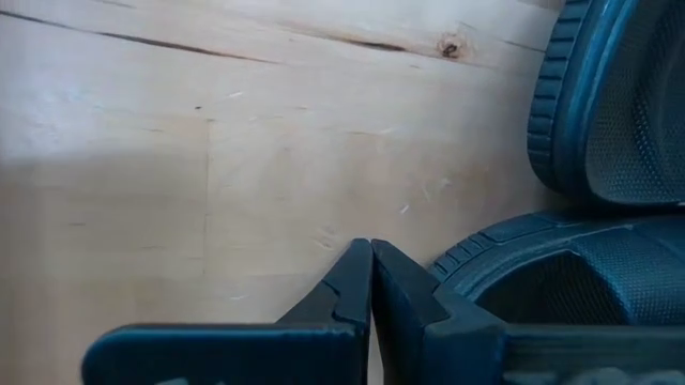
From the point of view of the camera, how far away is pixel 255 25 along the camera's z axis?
0.08 metres

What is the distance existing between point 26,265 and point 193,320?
0.136 ft

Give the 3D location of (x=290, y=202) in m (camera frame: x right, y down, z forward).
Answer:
(-0.015, 0.002, 0.099)

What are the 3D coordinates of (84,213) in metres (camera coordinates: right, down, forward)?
(-0.063, 0.004, 0.082)

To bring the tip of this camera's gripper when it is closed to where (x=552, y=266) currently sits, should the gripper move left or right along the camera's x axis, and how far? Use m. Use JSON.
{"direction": "right", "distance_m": 0.054}

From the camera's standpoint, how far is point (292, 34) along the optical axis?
0.09 meters

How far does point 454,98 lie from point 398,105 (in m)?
0.02

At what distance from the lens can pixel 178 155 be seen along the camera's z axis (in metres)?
0.09

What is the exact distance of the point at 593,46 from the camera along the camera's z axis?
0.08 m

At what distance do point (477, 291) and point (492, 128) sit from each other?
53 mm

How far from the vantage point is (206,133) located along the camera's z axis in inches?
3.40

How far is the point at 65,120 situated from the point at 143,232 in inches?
1.21

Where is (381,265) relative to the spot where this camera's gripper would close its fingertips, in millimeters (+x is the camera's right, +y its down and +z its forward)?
(-1, -2, -24)

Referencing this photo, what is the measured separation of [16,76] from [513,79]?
12.9cm

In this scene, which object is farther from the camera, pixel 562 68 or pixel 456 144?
pixel 456 144

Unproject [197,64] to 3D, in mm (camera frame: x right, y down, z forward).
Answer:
(-35, -31, 81)

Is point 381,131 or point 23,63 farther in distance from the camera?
point 381,131

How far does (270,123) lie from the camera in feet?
0.30

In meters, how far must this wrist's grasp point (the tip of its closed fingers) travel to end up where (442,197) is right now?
0.03

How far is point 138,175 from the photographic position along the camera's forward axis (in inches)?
3.30

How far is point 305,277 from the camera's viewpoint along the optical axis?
0.351 ft

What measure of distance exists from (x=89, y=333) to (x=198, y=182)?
0.164 feet

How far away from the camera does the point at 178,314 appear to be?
0.319 ft
